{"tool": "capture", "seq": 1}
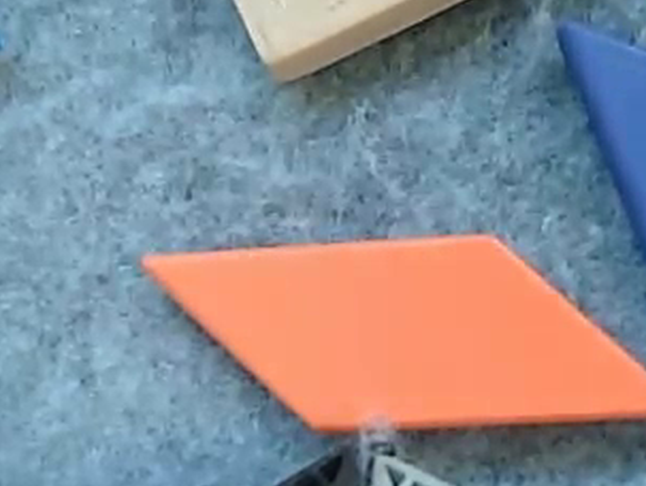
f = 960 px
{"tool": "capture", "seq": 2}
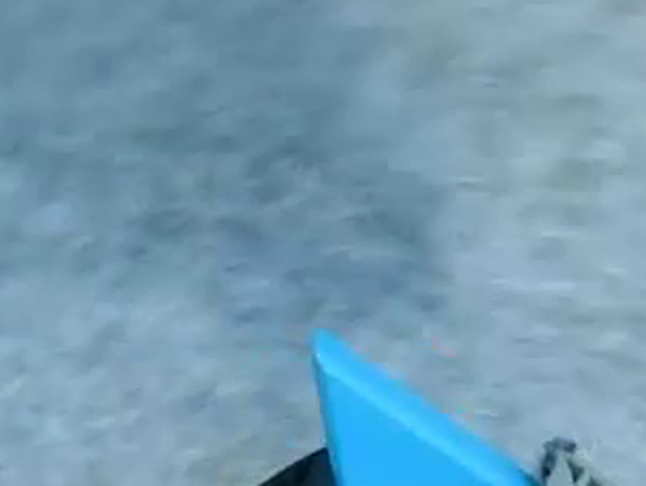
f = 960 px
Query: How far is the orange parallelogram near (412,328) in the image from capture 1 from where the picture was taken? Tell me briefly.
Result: Somewhere near 4.9 inches.
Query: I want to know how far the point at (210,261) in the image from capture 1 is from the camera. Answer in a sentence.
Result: The point at (210,261) in the image from capture 1 sits about 5.2 inches away.
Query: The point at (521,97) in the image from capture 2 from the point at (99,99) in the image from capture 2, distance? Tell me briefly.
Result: Around 2.4 inches, point to point.
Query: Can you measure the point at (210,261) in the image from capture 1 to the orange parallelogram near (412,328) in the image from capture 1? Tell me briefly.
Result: 1.1 inches
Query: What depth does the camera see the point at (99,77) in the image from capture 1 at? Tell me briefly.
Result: Approximately 5.9 inches.
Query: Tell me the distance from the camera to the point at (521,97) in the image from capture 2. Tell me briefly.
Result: Close to 5.5 inches.
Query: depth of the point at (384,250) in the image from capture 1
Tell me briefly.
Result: Around 5.0 inches.
